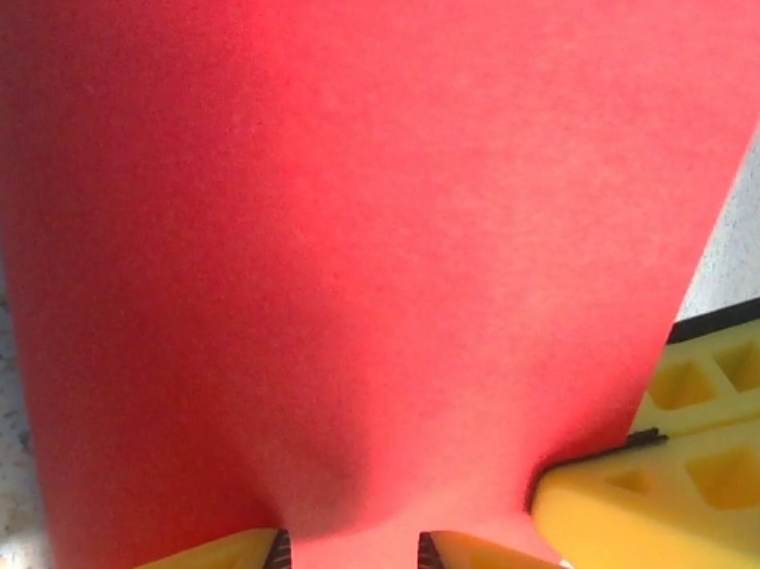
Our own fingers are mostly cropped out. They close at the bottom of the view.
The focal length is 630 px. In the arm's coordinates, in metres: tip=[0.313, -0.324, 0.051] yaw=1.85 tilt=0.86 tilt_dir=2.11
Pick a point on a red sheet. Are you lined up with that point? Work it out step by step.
Red sheet: pixel (357, 216)
Going straight down, the gripper lands at: (315, 537)
Error right in the image ≈ -0.002 m
Error up in the image ≈ 0.052 m
Image right, in the arm's axes = (cos(yaw), sin(yaw)) = (cos(1.85), sin(1.85)) = (-0.276, 0.961)
Image up, in the arm's axes = (-sin(yaw), cos(yaw)) = (-0.961, -0.276)
Move = error right × image right + error up × image up = -0.002 × (-0.276, 0.961) + 0.052 × (-0.961, -0.276) = (-0.049, -0.016) m
Target = tip + move = (0.313, -0.324) + (-0.049, -0.016) = (0.264, -0.340) m
Length of the move = √((-0.049)² + (-0.016)²) = 0.052 m
Lined up (within 0.02 m)? 0.052 ≥ 0.02, so no
